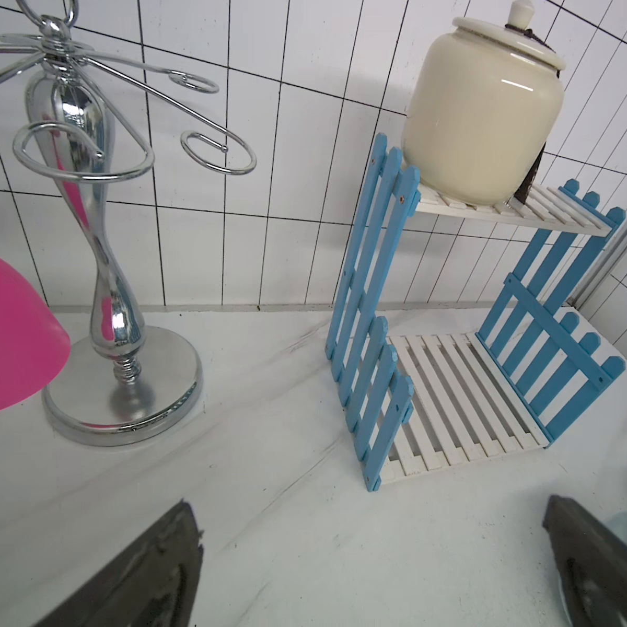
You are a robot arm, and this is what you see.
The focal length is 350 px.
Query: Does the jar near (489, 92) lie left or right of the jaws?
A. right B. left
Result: A
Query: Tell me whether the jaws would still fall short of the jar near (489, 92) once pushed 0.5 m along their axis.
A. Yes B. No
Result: B
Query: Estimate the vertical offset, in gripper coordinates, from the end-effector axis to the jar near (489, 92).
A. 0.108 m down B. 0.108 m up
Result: B
